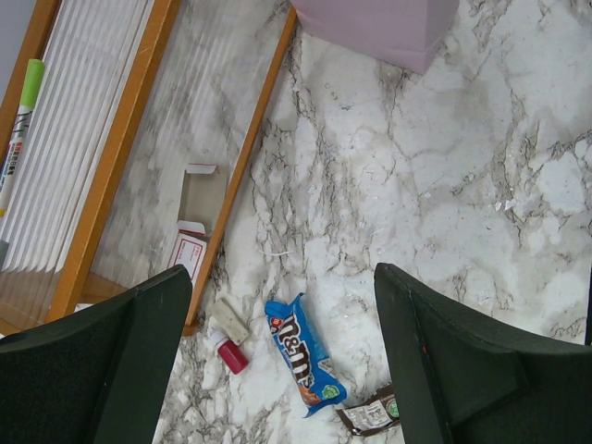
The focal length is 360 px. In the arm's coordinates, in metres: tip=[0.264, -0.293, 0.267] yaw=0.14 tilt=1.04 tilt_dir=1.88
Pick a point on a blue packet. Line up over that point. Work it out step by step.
Blue packet: at (297, 339)
Going straight down, the gripper lands at: (355, 276)
Offset right in the image ≈ -0.054 m
Offset up in the image ≈ -0.062 m
Image right, in the arm's axes = (cos(yaw), sin(yaw)) = (cos(0.14), sin(0.14)) = (0.990, 0.140)
Image up, in the arm's axes = (-sin(yaw), cos(yaw)) = (-0.140, 0.990)
Move = offset right × image right + offset up × image up = -0.054 × (0.990, 0.140) + (-0.062) × (-0.140, 0.990) = (-0.045, -0.069) m
New position = tip + move = (0.264, -0.293) + (-0.045, -0.069) = (0.219, -0.362) m
Distance to move = √((-0.045)² + (-0.069)²) = 0.082 m
Lined up already (within 0.02 m)? 0.082 ≥ 0.02, so no
